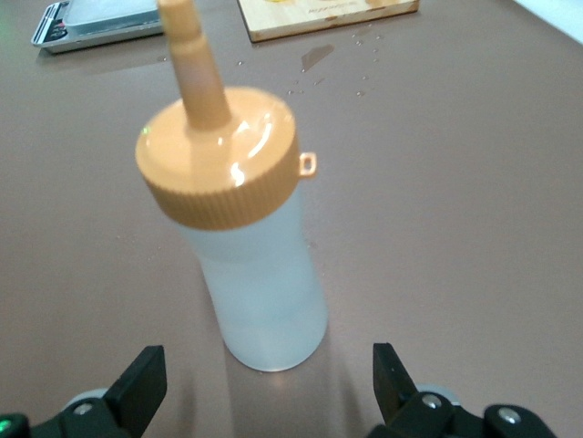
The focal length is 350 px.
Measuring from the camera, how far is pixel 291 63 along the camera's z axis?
43.7cm

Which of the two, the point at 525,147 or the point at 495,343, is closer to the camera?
the point at 495,343

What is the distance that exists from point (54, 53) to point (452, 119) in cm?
55.0

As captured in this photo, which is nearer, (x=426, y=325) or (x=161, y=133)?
(x=161, y=133)

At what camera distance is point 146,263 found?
0.274 metres

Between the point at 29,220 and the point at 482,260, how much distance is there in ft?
1.241

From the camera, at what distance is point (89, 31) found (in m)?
0.488

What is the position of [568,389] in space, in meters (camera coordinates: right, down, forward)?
(0.155, 0.095, 0.198)

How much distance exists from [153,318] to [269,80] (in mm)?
299

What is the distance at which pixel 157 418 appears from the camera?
207mm

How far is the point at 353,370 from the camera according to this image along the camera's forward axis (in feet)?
0.704

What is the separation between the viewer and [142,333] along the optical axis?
0.785 feet

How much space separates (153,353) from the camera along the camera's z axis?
0.453 feet

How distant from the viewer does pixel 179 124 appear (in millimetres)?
112

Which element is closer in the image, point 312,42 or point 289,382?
point 289,382

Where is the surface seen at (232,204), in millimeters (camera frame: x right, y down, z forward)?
(-18, -5, 107)

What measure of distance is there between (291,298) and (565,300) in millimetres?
190
